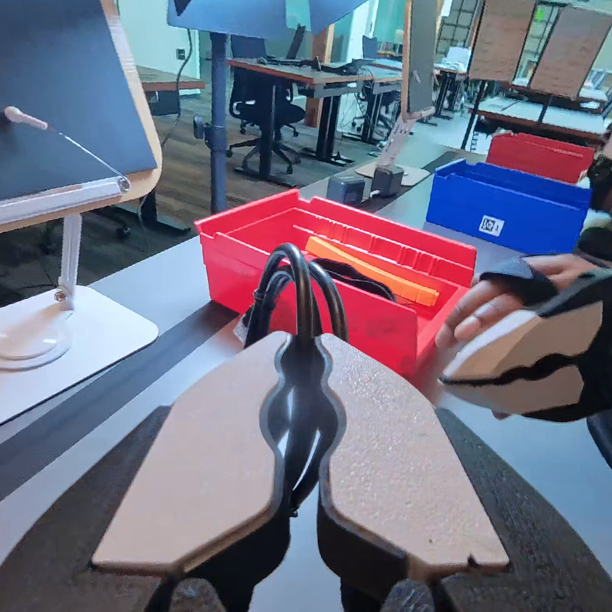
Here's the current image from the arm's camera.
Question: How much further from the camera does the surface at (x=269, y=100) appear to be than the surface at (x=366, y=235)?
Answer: 274.5 cm.

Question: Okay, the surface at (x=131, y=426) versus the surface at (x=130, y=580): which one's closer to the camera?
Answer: The surface at (x=130, y=580).

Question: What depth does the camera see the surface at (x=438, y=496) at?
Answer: 7.0 cm.

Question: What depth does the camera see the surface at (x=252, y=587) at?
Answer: 6.8 cm.

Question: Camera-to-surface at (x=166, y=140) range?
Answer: 427.3 cm.

